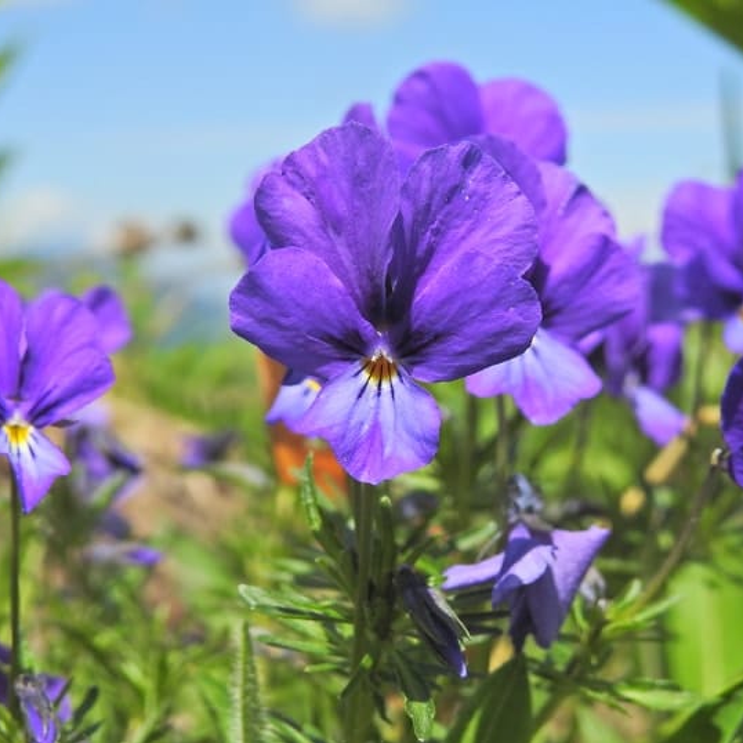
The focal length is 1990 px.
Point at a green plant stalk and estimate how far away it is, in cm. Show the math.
Position in the image: (361, 612)
Edge pixels: (358, 742), (363, 485)
Size in the image = √((363 − 358)² + (742 − 485)²) = 257 px
Actual size ≈ 2.5 cm
Depth = focal length × actual size ÷ size in the image = 1990 × 2.5 ÷ 257 = 19.4 cm
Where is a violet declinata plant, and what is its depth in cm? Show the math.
Position in the image: (388, 286)
Edge pixels: (358, 479), (388, 142)
Size in the image = √((388 − 358)² + (479 − 142)²) = 338 px
Actual size ≈ 3.2 cm
Depth = focal length × actual size ÷ size in the image = 1990 × 3.2 ÷ 338 = 18.8 cm
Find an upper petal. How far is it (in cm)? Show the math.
Position in the image: (461, 267)
Edge pixels: (459, 377), (467, 145)
Size in the image = √((467 − 459)² + (377 − 145)²) = 232 px
Actual size ≈ 2.2 cm
Depth = focal length × actual size ÷ size in the image = 1990 × 2.2 ÷ 232 = 18.9 cm
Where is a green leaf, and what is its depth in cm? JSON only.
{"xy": [720, 714], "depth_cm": 22.2}
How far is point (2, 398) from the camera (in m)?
0.201
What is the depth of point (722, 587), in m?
0.285
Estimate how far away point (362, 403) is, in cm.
18.6
